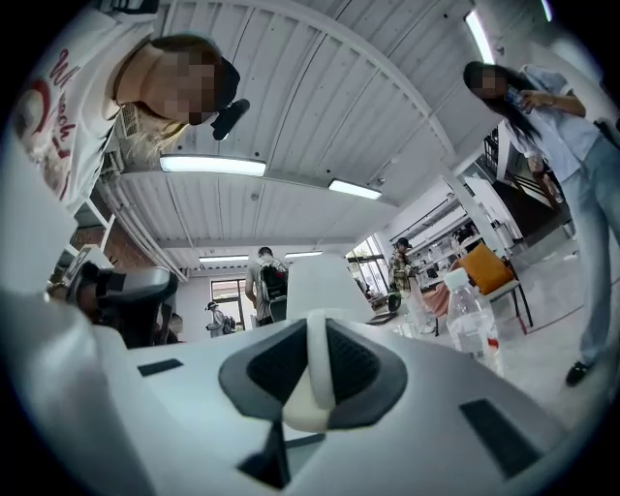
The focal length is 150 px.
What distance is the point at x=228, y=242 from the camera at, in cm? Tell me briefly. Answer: The camera sees the point at x=228, y=242 at a depth of 318.7 centimeters.
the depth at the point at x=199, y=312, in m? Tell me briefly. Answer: In camera coordinates, the point at x=199, y=312 has a depth of 3.706 meters.
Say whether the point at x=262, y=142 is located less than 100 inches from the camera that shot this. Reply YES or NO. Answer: YES
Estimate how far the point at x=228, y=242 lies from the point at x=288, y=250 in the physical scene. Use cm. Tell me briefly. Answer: The distance of the point at x=288, y=250 from the point at x=228, y=242 is about 187.6 centimeters.
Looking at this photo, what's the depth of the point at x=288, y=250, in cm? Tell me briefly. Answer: The depth of the point at x=288, y=250 is 459.7 centimeters.
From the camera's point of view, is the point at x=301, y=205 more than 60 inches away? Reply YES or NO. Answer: YES
